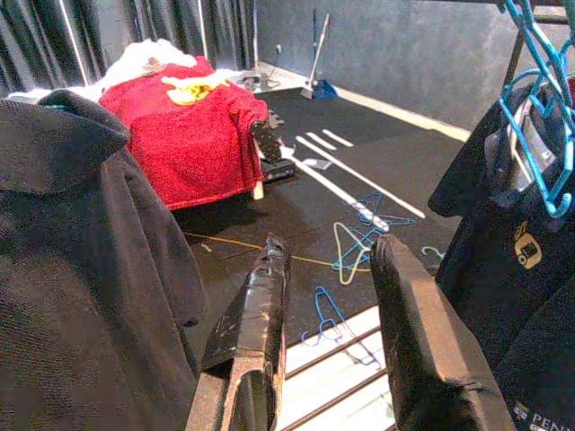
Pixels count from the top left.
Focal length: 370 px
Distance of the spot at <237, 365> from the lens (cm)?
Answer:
About 6.3 cm.
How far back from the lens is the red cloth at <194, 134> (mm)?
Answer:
About 1217 mm.
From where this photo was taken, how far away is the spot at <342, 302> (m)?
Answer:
About 1.117 m.
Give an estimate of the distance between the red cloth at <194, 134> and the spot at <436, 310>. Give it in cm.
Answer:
About 123.4 cm.
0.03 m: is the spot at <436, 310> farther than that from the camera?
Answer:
Yes.
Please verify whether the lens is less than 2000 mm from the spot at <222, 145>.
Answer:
Yes.
